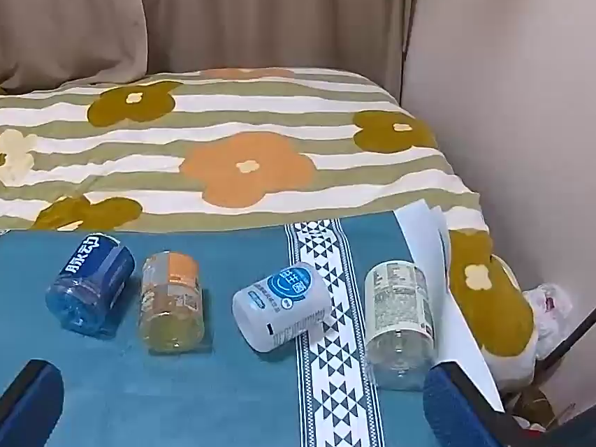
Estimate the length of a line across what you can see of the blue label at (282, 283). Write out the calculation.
Real span ≈ 3.8 cm
Edge pixels: (267, 283), (310, 283)
Span in pixels = 310 − 267 = 43 px
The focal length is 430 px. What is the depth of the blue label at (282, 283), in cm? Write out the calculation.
Depth = focal length × real span ÷ span in pixels = 430 × 3.8 ÷ 43 = 38.0 cm
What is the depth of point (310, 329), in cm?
40.7
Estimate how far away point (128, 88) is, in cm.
120.9
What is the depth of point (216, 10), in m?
1.315
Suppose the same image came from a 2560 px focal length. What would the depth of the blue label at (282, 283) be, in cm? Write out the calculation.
Depth = focal length × real span ÷ span in pixels = 2560 × 3.8 ÷ 43 = 226.2 cm
